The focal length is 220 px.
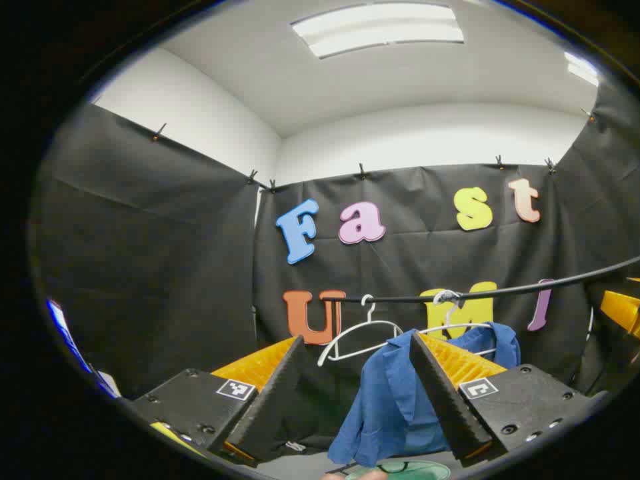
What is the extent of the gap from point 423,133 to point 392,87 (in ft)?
2.376

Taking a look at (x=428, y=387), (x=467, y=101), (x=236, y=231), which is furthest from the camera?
(x=467, y=101)

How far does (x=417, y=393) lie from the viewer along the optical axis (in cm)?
26.0

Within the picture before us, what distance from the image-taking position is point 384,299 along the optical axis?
0.486 metres

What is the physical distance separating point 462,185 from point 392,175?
1.165 feet

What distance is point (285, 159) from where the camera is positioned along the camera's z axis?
2199mm

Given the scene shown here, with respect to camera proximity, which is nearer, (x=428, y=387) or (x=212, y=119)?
(x=428, y=387)

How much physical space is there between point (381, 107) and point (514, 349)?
260.1 centimetres

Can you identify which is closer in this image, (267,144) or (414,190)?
(414,190)

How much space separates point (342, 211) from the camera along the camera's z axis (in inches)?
38.67

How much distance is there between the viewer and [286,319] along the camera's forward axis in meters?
0.884

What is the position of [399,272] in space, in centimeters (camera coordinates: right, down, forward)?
(31.1, 14.6, 78.7)

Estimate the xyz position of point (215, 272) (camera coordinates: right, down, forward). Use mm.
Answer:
(-444, 146, 806)

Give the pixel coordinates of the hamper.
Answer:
[401, 471]

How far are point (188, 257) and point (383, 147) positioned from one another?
1796 mm

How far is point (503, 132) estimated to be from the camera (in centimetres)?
117.9

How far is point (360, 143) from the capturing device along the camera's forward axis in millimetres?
1841

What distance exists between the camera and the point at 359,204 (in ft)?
3.148
